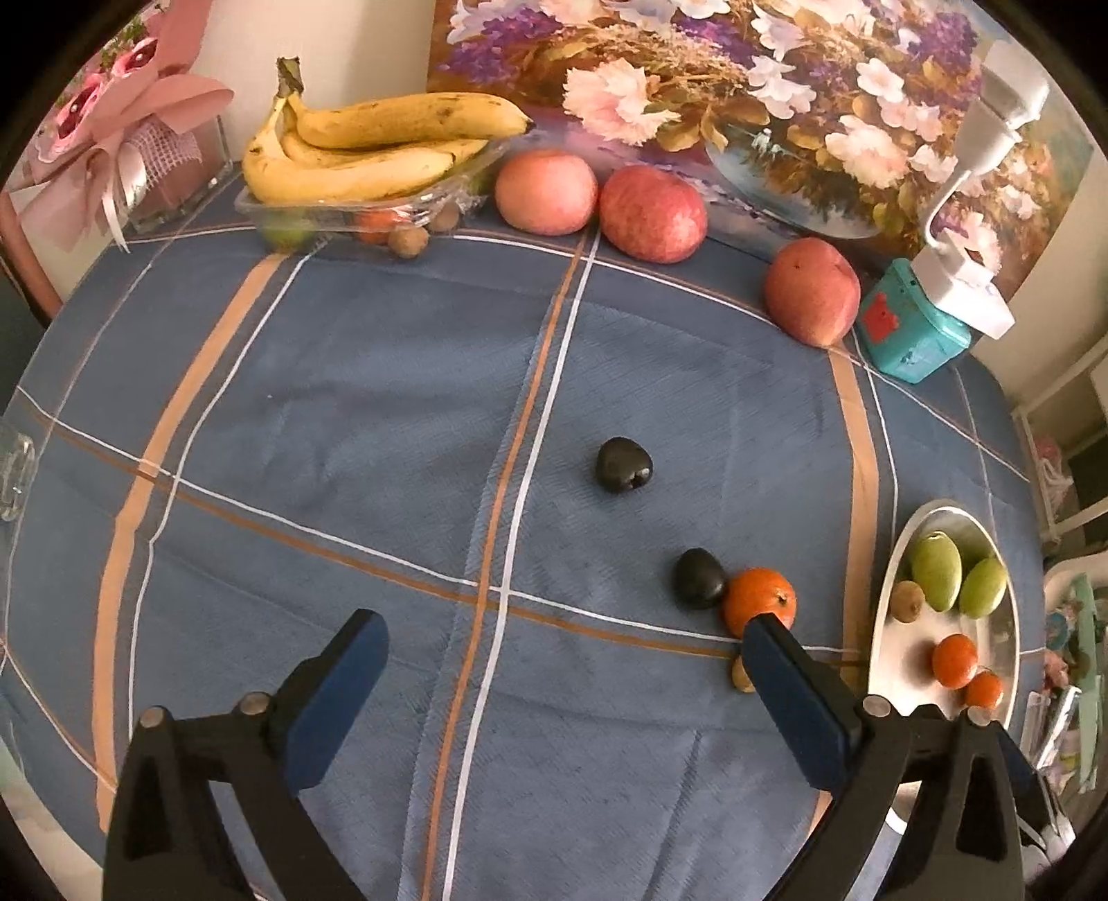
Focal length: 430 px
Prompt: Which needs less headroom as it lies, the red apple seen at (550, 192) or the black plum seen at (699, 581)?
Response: the black plum

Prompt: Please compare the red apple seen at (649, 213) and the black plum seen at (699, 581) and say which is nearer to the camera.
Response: the black plum

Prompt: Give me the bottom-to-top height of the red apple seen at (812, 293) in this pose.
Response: 5.8 cm

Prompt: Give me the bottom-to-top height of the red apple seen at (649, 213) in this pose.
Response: 5.2 cm

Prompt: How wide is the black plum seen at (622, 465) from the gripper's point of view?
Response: 2.6 cm

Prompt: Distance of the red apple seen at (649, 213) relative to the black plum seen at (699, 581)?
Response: 21.9 cm

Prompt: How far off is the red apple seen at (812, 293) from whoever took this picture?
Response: 22.1 cm

